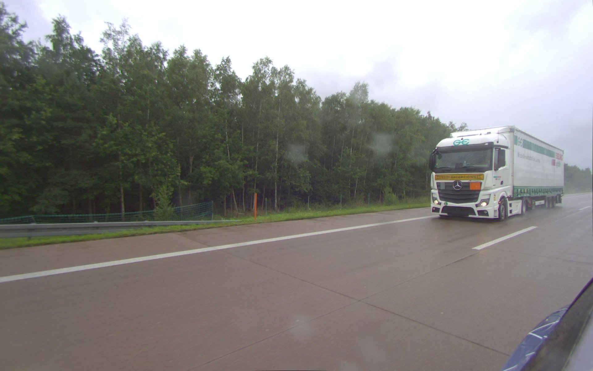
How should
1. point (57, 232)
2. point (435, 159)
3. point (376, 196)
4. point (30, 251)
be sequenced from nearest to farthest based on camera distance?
point (30, 251) < point (57, 232) < point (435, 159) < point (376, 196)

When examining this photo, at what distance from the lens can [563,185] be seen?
831 inches

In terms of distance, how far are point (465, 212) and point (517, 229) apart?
2613 mm

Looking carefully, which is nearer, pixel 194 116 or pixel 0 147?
pixel 0 147

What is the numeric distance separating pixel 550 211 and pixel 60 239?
68.1 feet

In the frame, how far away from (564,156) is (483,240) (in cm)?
2008

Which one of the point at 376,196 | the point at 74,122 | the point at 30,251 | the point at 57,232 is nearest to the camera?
the point at 30,251

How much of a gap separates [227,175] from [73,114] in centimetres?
1130

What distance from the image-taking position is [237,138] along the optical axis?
30.0m

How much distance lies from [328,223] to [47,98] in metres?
19.3

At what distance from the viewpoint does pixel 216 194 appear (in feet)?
107

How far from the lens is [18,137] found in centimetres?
1684

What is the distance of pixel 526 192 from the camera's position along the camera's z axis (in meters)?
14.7

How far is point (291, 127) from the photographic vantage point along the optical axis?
3270 centimetres

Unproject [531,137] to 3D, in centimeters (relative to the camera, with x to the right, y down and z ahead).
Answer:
(1194, -215, 1533)

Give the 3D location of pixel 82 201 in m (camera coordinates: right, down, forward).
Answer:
(-15.91, 1.40, 23.21)

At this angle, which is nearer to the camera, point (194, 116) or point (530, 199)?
point (530, 199)

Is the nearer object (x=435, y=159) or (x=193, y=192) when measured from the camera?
(x=435, y=159)

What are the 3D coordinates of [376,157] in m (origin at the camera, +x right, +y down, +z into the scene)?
(11.30, -3.20, 41.09)

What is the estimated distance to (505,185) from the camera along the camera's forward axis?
12.5 meters

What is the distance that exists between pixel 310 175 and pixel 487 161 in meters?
21.4

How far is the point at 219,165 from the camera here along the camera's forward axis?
79.5 ft

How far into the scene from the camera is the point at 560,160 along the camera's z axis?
67.9 feet
